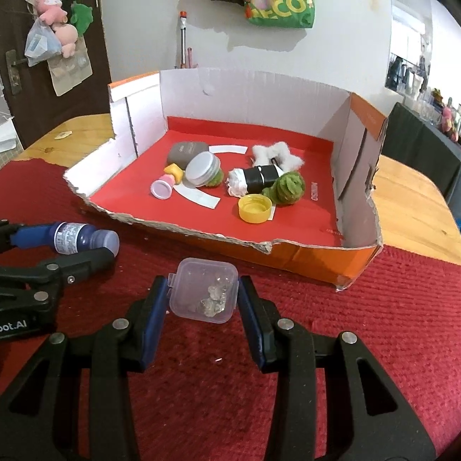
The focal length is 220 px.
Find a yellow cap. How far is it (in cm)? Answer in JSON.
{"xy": [255, 207], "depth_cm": 19.6}
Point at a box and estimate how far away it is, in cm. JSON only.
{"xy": [326, 237], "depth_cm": 16.4}
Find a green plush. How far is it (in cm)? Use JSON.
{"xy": [288, 188], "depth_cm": 17.8}
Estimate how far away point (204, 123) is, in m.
0.304
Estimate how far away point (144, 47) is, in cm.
101.1
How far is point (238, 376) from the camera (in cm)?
11.1
